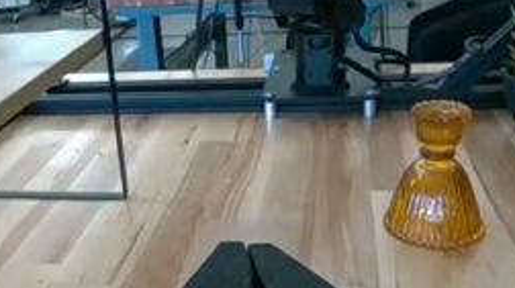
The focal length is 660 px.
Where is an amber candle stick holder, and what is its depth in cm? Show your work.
Pixel: (432, 219)
Opposite edges: (434, 101), (434, 248)
Apparent size = 248 - 101 = 147 px
True size ≈ 10.3 cm
Distance from the camera = focal length * true size / apparent size = 660 * 10.3 / 147 = 46.2 cm
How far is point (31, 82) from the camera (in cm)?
40.4
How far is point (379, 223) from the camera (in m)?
0.494
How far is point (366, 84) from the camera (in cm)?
73.1
